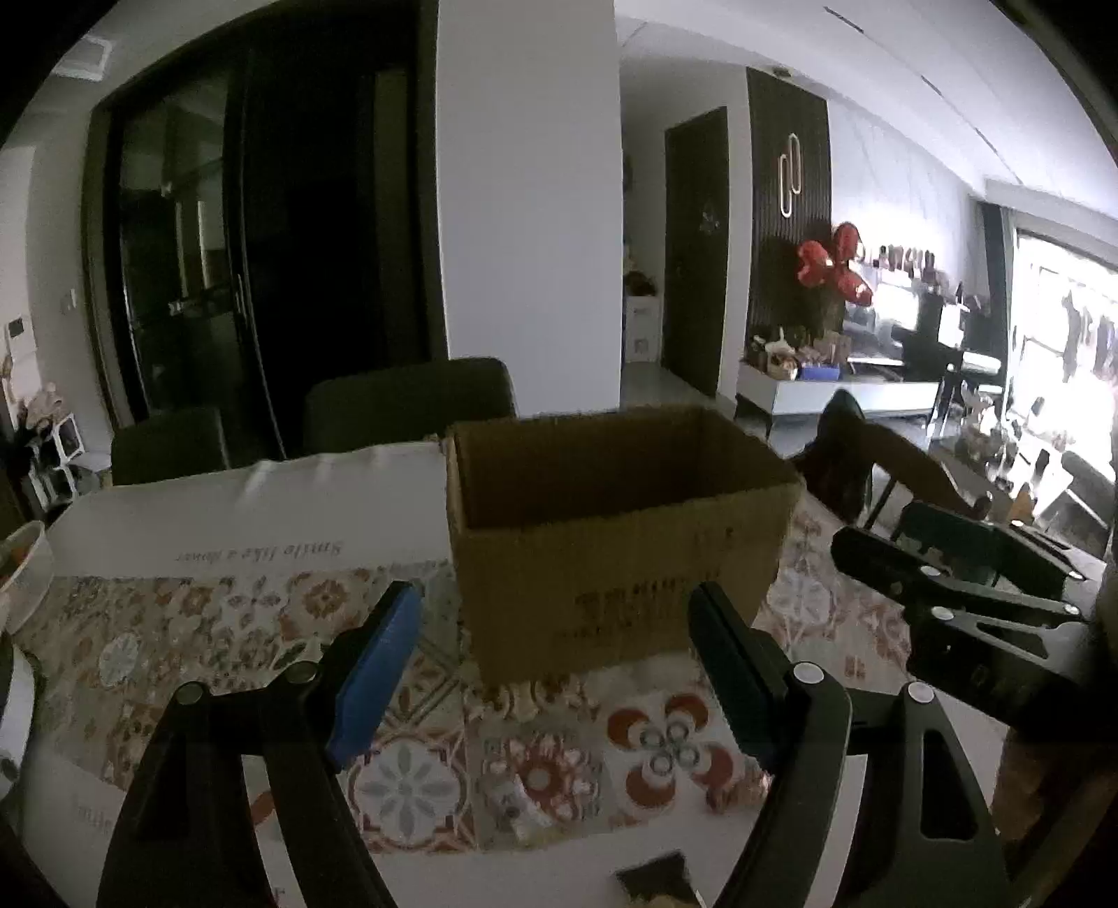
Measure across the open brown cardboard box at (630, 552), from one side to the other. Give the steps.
Physical span ≈ 20.1 cm
Opposite edges: (612, 411), (644, 657)
Span in pixels = √((644 − 612)² + (657 − 411)²) = 248 px
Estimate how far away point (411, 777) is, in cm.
22.5
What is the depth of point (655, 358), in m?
3.558
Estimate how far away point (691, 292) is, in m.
2.886
